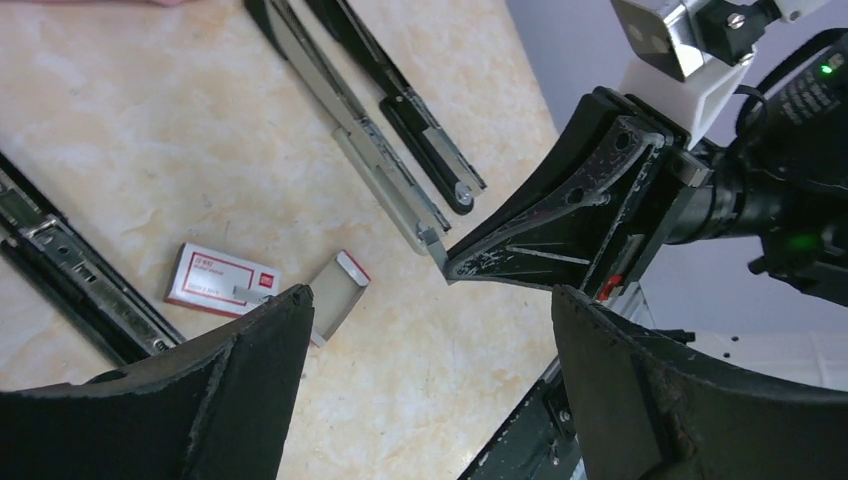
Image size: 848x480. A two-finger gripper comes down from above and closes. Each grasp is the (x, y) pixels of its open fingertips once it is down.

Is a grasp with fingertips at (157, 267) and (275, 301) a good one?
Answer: Yes

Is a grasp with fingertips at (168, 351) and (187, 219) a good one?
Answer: No

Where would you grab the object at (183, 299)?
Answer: [[211, 331], [234, 245]]

